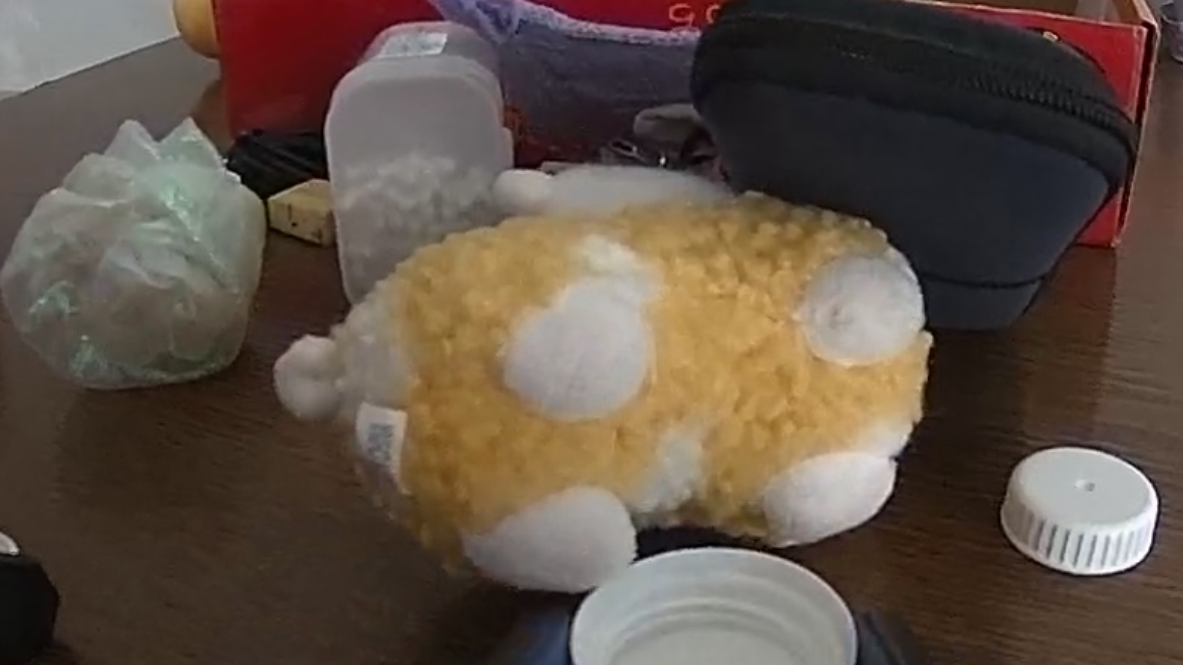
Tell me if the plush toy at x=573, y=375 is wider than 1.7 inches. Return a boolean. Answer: true
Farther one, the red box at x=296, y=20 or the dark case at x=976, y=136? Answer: red box
